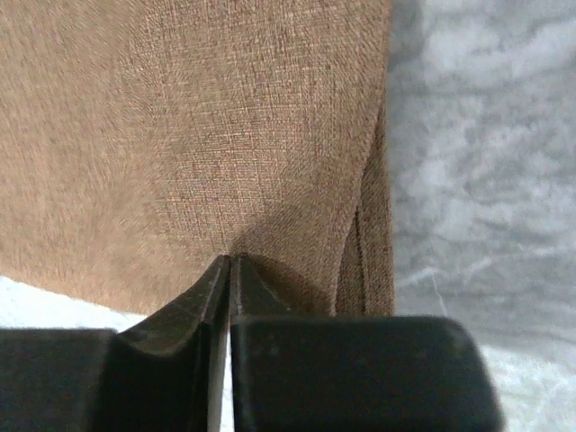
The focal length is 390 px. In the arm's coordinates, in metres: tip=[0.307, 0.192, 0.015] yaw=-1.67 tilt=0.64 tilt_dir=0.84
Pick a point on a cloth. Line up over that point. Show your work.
Cloth: at (107, 139)
Where the gripper would land: (239, 256)
Offset right in the image ≈ -0.063 m
Offset up in the image ≈ 0.038 m
Image right, in the arm's axes = (cos(yaw), sin(yaw)) = (cos(-1.67), sin(-1.67)) = (-0.099, -0.995)
Image up, in the arm's axes = (-sin(yaw), cos(yaw)) = (0.995, -0.099)
Move = offset right · image right + offset up · image up = -0.063 · (-0.099, -0.995) + 0.038 · (0.995, -0.099) = (0.044, 0.059) m
Goal = tip + move = (0.307, 0.192) + (0.044, 0.059) = (0.351, 0.251) m
Distance to move = √(0.044² + 0.059²) = 0.074 m
Lined up before the move (within 0.02 m)? 0.074 ≥ 0.02, so no
